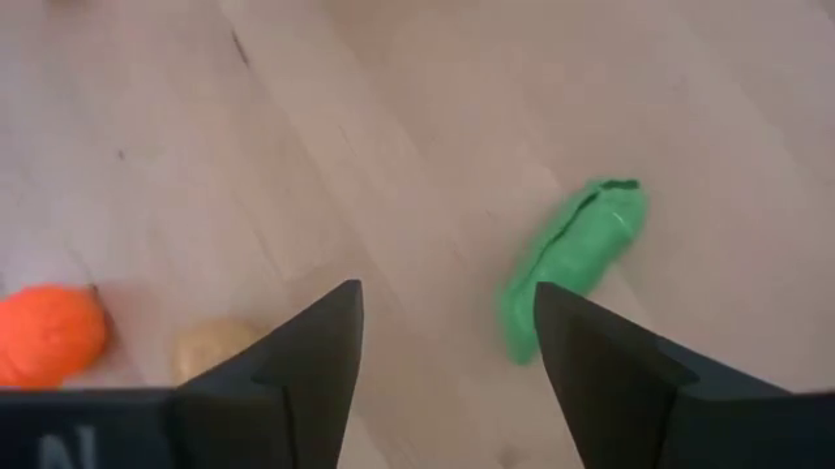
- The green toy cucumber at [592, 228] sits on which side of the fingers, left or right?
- Right
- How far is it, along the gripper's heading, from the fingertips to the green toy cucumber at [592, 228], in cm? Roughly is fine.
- 7 centimeters
